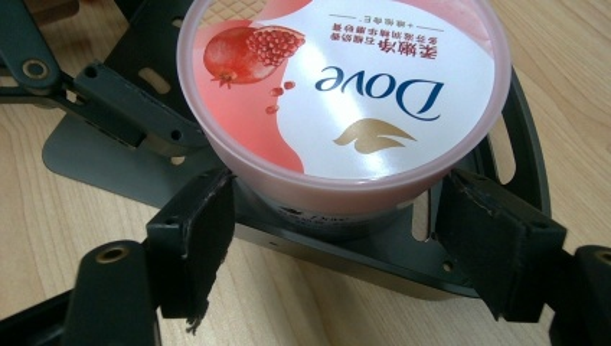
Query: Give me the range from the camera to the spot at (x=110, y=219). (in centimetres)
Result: Roughly 14.7 cm
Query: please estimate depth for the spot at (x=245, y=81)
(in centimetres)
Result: Roughly 8.8 cm
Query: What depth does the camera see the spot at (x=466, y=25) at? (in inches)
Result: Roughly 3.6 in
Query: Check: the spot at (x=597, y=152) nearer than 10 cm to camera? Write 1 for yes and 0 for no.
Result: 0
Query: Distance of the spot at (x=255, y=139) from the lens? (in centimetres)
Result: Roughly 8.1 cm
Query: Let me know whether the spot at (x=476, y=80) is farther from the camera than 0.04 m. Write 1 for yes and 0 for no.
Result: 1
